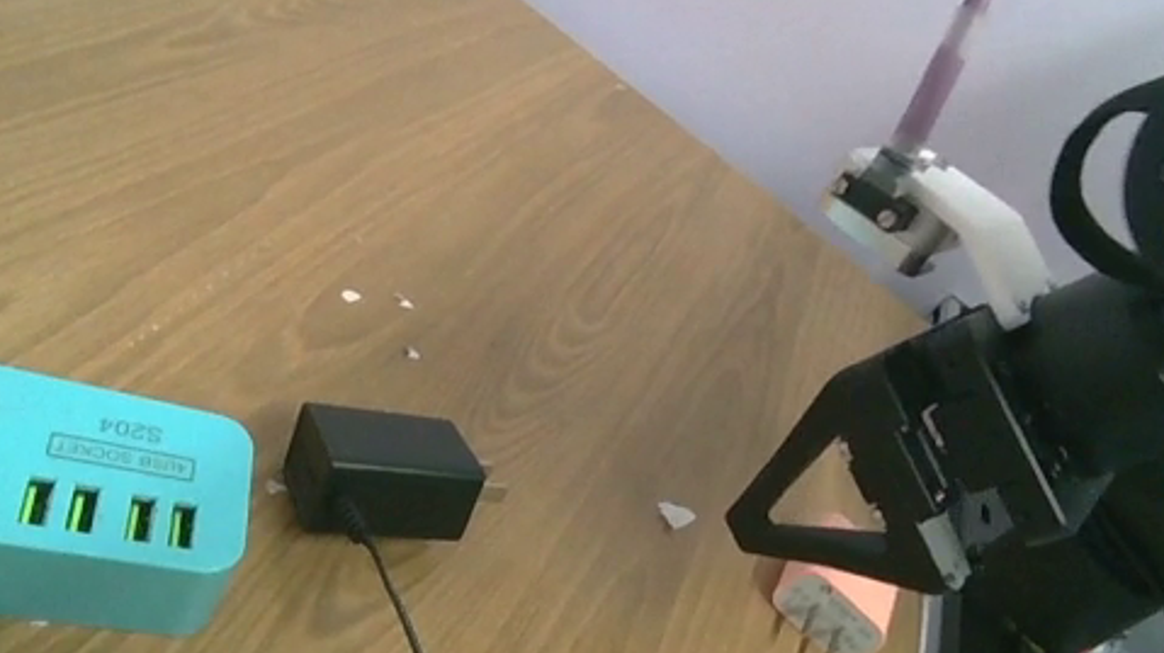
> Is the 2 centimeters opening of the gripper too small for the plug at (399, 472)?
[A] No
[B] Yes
[B]
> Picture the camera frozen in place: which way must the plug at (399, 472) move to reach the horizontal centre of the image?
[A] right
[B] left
[A]
